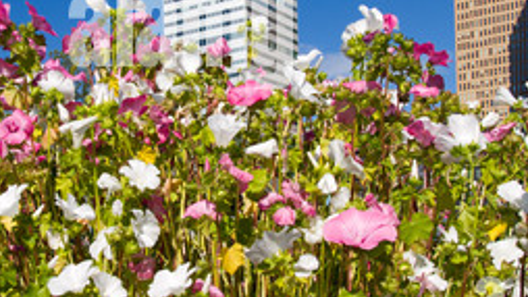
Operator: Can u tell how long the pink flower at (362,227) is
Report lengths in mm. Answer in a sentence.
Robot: The object referred to as the pink flower at (362,227) is roughly 75 millimeters long.
